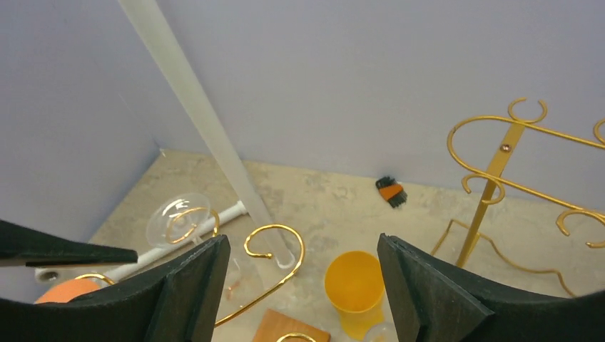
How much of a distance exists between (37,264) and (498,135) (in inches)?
24.19

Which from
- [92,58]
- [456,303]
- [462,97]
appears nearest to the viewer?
[456,303]

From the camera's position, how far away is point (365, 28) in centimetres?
47.1

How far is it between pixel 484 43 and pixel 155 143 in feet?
2.854

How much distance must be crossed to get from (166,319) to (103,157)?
0.859 m

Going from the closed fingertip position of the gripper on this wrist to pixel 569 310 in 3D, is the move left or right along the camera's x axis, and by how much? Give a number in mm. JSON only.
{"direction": "right", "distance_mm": 39}

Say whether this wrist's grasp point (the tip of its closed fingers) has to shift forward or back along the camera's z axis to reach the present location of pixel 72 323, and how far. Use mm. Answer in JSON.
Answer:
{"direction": "back", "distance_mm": 100}

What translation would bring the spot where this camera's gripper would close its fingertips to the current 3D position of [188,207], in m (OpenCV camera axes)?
(-0.122, 0.008, 0.173)

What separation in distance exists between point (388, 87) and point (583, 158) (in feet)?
1.136

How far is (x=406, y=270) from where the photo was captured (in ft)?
0.347

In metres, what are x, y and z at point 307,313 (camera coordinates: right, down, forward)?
(-0.002, 0.246, 0.552)

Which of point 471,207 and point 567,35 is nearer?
point 567,35

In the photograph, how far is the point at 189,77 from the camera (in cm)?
28.2

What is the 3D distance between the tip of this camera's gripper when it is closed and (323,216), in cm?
53.5

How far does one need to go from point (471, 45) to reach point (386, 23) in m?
0.125

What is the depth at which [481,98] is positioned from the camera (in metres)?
0.493

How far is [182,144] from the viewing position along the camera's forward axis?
88.5cm

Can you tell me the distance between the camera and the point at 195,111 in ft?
0.997

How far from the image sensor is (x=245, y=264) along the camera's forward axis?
25.00 inches

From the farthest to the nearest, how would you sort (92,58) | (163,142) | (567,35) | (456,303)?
(163,142) > (92,58) > (567,35) > (456,303)

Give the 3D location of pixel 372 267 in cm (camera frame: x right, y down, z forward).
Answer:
(9.1, 13.0, 43.6)

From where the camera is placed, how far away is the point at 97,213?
78.8 centimetres

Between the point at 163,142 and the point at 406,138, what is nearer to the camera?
the point at 406,138

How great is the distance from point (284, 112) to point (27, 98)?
1.706 ft

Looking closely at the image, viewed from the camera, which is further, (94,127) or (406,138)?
(94,127)

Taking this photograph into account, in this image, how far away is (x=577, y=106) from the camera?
451 mm

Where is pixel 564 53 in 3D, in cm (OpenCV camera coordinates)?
(34.0, -16.1, 40.5)
